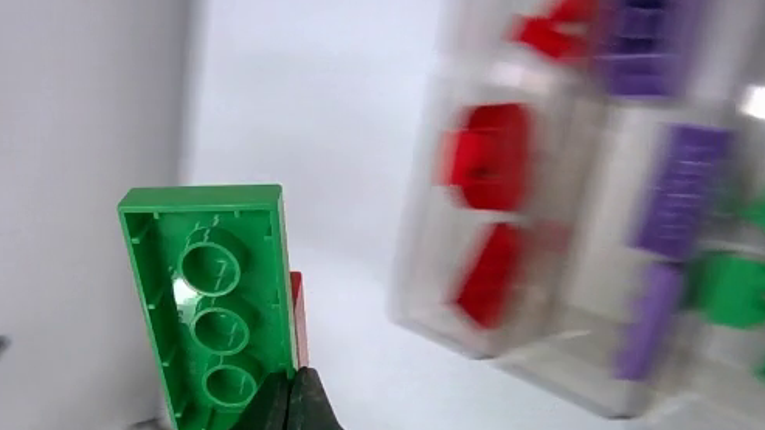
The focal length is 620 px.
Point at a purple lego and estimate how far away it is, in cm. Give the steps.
Pixel: (691, 169)
Endpoints: (661, 255), (703, 128)
Span in pixels = √((703 - 661)² + (255 - 128)²) = 134 px
Actual span ≈ 6.1 cm
Distance = focal length × actual span / span in pixels = 620 × 6.1 / 134 = 28.2 cm
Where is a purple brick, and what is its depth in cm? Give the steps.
Pixel: (657, 305)
Endpoints: (631, 379), (669, 264)
Span in pixels = √((669 - 631)² + (379 - 264)²) = 121 px
Actual span ≈ 6.0 cm
Distance = focal length × actual span / span in pixels = 620 × 6.0 / 121 = 30.7 cm
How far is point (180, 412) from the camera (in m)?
0.153
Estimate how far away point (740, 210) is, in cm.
29.3
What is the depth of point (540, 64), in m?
0.365
